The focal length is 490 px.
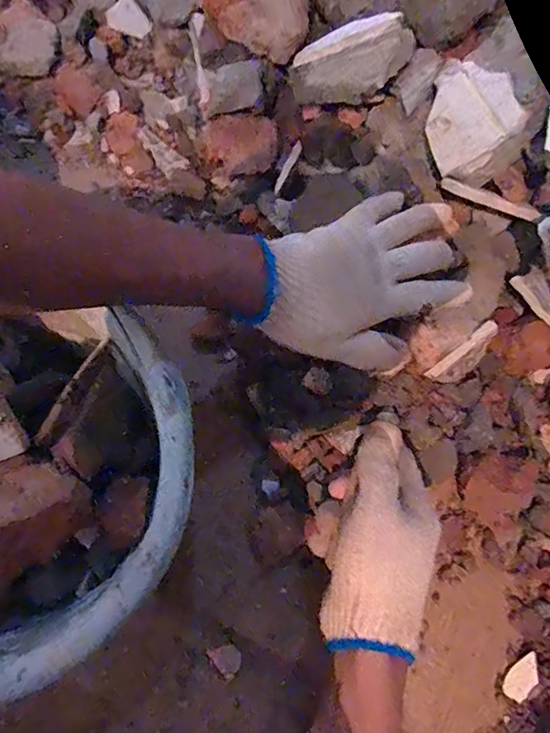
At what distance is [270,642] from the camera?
1.412 feet

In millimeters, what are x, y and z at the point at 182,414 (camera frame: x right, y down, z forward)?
(-60, 31, 316)

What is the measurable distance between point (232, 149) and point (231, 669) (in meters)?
0.459

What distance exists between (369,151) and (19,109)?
370 millimetres

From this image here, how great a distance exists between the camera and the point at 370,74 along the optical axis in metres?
0.391

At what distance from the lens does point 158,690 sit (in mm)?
426

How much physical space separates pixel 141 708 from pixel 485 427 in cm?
38.5

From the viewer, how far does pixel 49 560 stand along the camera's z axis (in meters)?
0.325

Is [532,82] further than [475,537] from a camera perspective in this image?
No

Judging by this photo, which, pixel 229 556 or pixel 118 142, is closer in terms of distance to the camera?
pixel 229 556

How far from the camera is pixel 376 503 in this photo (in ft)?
1.113

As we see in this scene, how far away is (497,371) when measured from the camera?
439 millimetres

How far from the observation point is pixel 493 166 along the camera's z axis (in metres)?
0.379

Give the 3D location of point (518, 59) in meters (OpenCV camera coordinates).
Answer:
(0.165, -0.209, 0.334)

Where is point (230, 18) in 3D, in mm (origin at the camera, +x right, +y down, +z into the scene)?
(-36, -287, 405)

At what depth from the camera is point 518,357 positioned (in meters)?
0.430

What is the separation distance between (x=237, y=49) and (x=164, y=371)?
30.2 centimetres

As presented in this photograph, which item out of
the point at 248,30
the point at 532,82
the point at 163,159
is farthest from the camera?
the point at 163,159

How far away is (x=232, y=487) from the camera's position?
0.454m

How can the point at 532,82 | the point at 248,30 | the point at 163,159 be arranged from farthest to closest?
the point at 163,159 → the point at 248,30 → the point at 532,82

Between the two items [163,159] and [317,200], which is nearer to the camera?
[317,200]

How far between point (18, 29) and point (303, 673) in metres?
0.681

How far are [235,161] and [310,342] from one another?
0.196m
